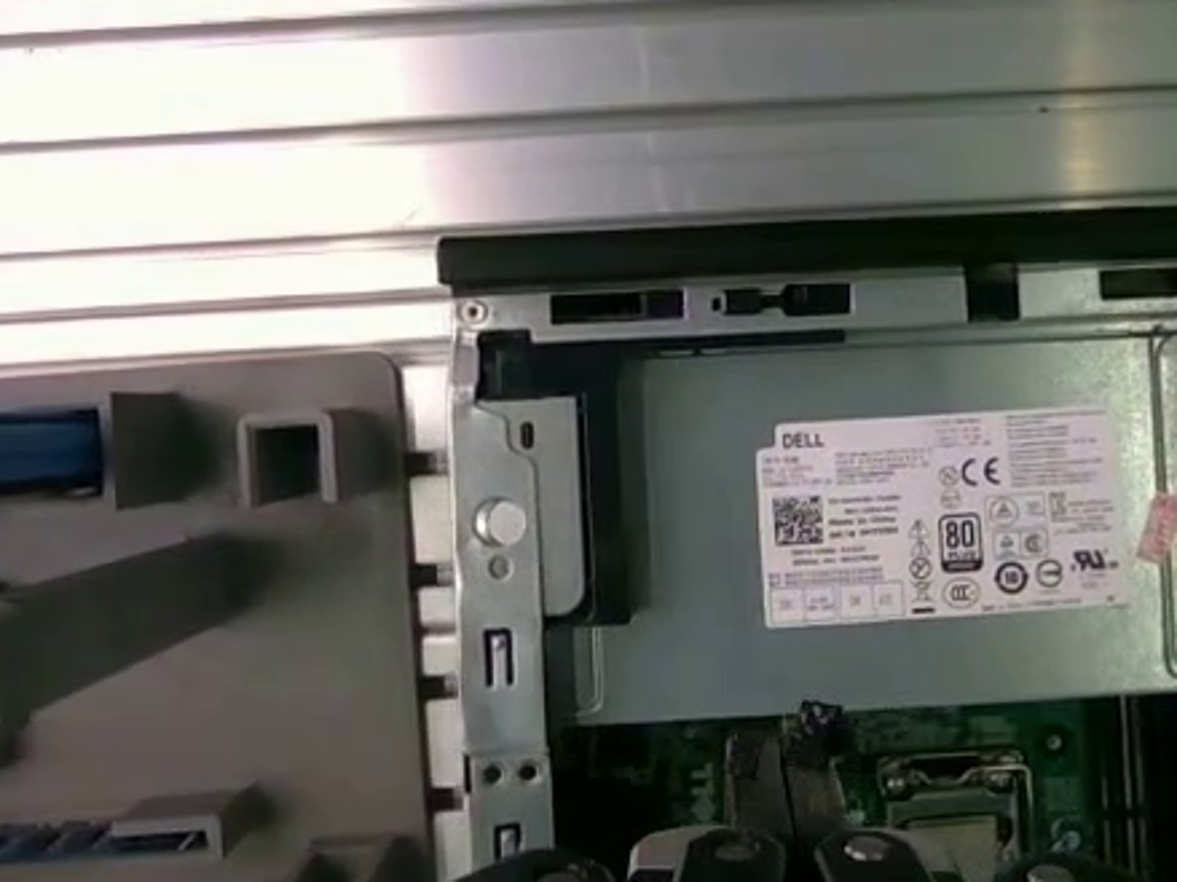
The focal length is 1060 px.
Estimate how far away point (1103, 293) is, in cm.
21.5
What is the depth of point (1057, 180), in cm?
38.6
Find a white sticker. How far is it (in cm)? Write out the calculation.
Location: (920, 516)
Endpoints: (759, 527), (1115, 505)
Size in pixels = √((1115 - 759)² + (527 - 505)²) = 357 px
Actual size ≈ 7.5 cm
Distance from the camera = focal length · actual size / size in pixels = 1060 · 7.5 / 357 = 22.3 cm
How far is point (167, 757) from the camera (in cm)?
36.6
